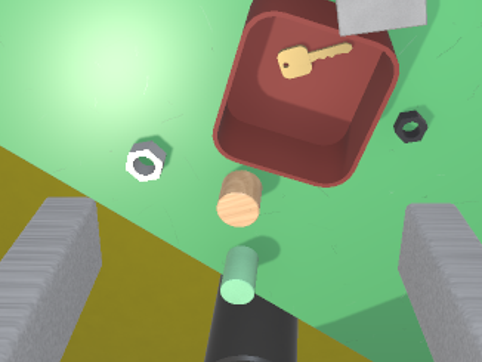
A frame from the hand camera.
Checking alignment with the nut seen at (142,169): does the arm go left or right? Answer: Left.
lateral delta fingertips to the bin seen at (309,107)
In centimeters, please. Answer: Maybe 3.8 centimeters to the right.
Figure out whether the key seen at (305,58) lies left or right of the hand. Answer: For the key seen at (305,58), it's right.
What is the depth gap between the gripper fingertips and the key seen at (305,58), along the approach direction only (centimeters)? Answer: Still 28.1 centimeters.
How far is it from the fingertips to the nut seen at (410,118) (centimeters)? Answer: Estimated at 30.6 centimeters.
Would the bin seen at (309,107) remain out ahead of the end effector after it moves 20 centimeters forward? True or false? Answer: True
